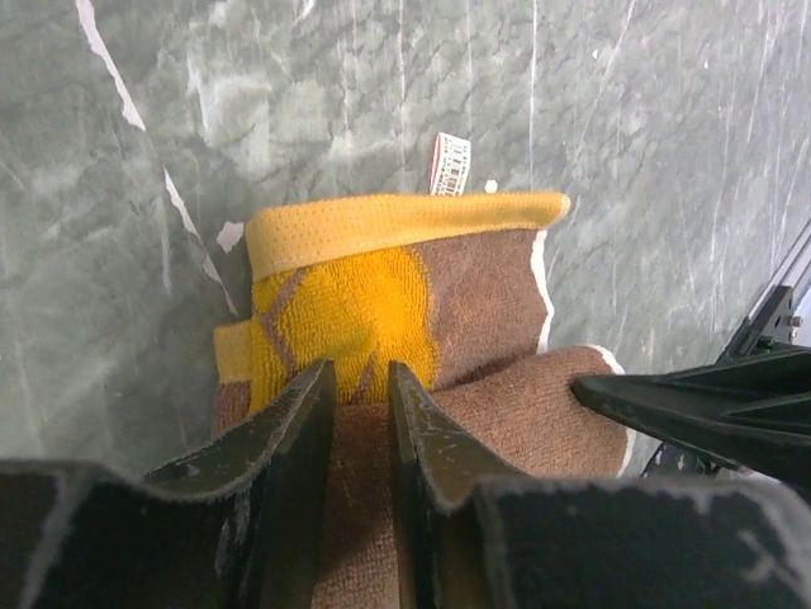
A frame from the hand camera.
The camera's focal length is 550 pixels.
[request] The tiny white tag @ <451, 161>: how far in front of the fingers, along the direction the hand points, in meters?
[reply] 0.088 m
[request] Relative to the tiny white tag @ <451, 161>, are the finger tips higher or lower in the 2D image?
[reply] Lower
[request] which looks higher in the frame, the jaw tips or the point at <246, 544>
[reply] The jaw tips
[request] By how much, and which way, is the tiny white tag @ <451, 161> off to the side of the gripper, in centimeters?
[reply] Right: 3.1 cm
